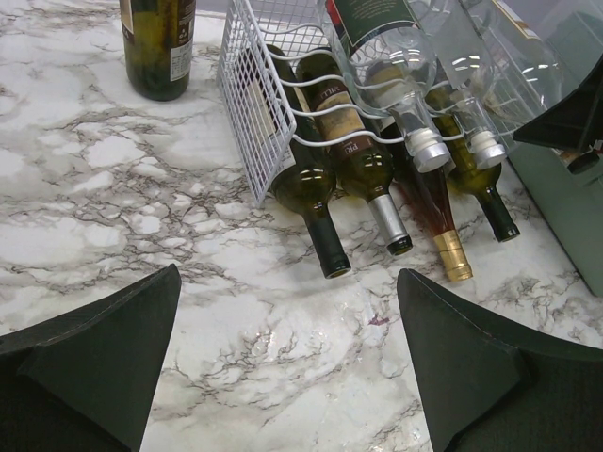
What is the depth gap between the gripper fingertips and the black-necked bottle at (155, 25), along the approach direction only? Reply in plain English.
Roughly 31.5 cm ahead of the tips.
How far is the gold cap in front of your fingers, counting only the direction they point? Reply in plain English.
About 17.8 cm, forward only.
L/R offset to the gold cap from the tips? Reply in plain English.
19.7 cm right.
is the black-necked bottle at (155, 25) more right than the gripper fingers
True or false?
False
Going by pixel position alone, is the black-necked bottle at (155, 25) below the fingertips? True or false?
False.
